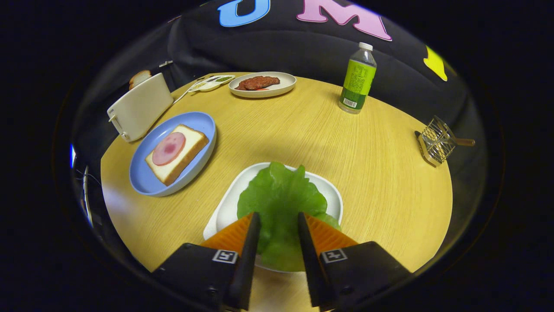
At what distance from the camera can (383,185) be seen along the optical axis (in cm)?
17.8

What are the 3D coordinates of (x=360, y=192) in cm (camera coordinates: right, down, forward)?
(11.1, 4.9, 17.3)

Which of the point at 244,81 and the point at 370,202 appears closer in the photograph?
the point at 370,202

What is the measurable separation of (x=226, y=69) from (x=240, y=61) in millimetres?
134

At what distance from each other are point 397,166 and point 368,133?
103mm

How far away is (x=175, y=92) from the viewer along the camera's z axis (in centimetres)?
46.3

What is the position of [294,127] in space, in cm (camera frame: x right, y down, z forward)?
(2.6, -7.4, 26.0)

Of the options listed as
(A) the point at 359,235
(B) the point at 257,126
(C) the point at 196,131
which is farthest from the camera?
(B) the point at 257,126

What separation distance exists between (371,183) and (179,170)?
0.966ft

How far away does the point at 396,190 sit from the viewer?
0.558 feet

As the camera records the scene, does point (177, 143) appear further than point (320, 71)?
No

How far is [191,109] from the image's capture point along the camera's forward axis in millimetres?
324

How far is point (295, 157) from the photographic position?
0.216 m

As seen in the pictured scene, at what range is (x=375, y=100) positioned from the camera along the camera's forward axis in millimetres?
382

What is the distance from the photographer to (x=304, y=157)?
0.215 m

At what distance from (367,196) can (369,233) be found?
0.061 m

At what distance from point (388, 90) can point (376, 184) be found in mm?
511

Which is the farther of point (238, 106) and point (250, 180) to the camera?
point (238, 106)

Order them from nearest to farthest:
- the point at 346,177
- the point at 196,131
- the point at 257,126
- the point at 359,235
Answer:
the point at 359,235, the point at 346,177, the point at 196,131, the point at 257,126

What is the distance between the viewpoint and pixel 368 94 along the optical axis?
0.441 meters

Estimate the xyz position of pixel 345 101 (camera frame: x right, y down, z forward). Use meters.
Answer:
(0.152, -0.164, 0.283)

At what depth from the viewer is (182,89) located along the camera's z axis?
0.473m

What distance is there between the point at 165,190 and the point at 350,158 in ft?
0.941
